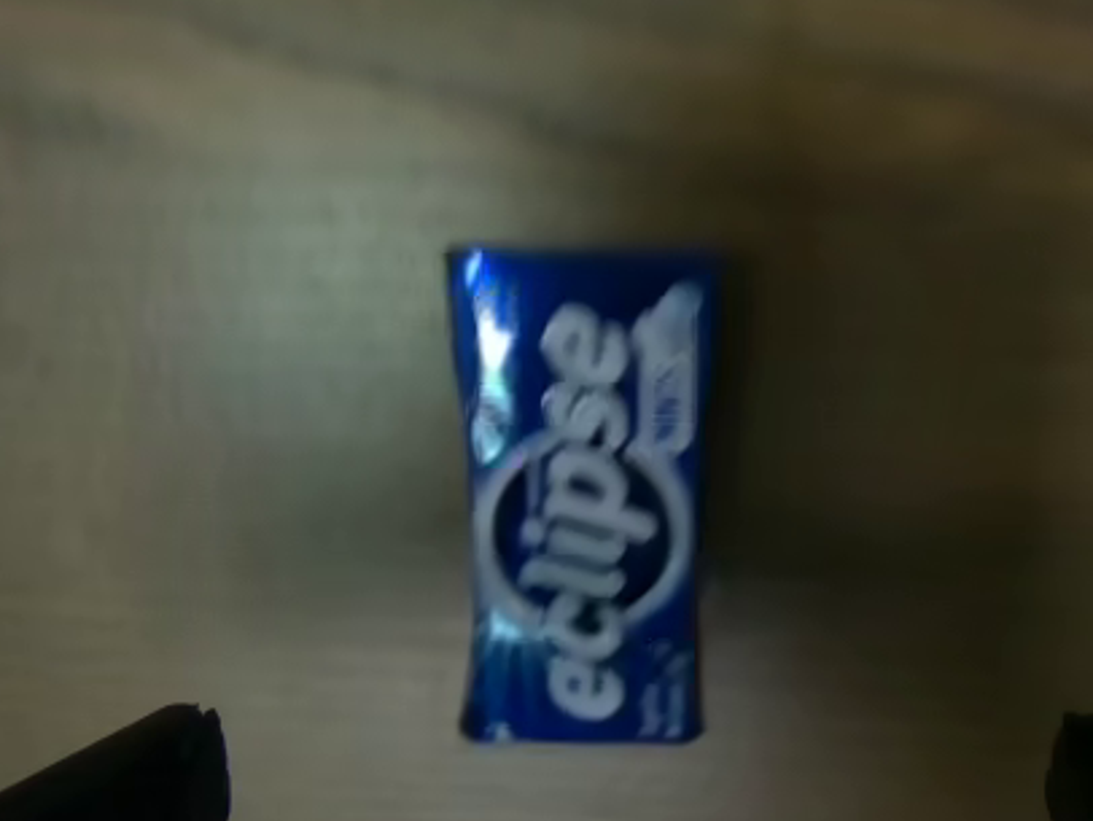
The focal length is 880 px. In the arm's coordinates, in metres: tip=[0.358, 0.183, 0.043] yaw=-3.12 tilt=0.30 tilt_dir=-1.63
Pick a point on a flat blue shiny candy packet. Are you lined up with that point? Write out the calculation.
Flat blue shiny candy packet: pixel (577, 499)
Going straight down, the gripper lands at: (645, 604)
Offset right in the picture ≈ -0.011 m
Offset up in the picture ≈ 0.016 m
Picture right, in the arm's axes = (cos(yaw), sin(yaw)) = (cos(-3.12), sin(-3.12)) = (-1.000, -0.022)
Picture up, in the arm's axes = (-sin(yaw), cos(yaw)) = (0.022, -1.000)
Move = offset right * picture right + offset up * picture up = -0.011 * (-1.000, -0.022) + 0.016 * (0.022, -1.000) = (0.011, -0.016) m
Target = tip + move = (0.358, 0.183) + (0.011, -0.016) = (0.369, 0.167) m
Distance to move = sqrt(0.011^2 + (-0.016)^2) = 0.019 m
Lined up (within 0.02 m)? 0.019 < 0.02, so yes
